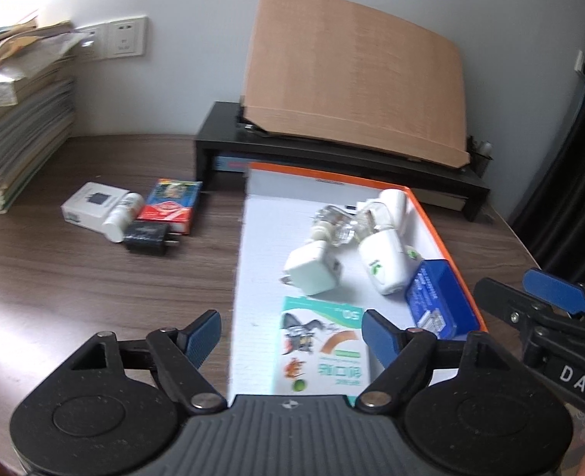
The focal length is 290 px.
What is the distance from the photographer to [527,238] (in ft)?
2.35

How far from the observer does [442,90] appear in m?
0.41

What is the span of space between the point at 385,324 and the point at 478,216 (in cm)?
51.6

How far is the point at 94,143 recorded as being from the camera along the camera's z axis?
1.501 feet

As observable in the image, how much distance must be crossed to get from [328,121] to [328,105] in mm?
36

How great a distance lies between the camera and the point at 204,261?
11.39 inches

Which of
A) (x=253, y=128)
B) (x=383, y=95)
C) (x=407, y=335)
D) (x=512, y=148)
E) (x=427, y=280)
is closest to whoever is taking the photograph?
(x=407, y=335)

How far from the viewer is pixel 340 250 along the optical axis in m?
0.33

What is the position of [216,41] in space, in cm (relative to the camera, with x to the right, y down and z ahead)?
(-13.7, -35.8, 42.2)

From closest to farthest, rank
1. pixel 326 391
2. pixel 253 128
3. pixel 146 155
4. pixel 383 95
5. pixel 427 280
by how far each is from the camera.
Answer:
pixel 326 391, pixel 427 280, pixel 253 128, pixel 383 95, pixel 146 155

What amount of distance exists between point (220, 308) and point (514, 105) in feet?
2.67

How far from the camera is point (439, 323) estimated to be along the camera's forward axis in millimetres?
228

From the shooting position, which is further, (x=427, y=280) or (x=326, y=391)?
(x=427, y=280)

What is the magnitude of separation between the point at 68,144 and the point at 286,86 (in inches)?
18.42

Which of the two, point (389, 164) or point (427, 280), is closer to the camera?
point (427, 280)

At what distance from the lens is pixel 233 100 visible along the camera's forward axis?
499mm

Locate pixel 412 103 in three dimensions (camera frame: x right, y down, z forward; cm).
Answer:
(19.6, -22.3, 40.8)

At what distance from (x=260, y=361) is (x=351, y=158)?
0.910 feet

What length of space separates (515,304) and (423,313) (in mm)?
152

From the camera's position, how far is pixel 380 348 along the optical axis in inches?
4.47

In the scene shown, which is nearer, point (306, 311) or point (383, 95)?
point (306, 311)

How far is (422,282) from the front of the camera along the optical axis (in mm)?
262

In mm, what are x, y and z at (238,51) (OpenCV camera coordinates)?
(-98, -341, 440)
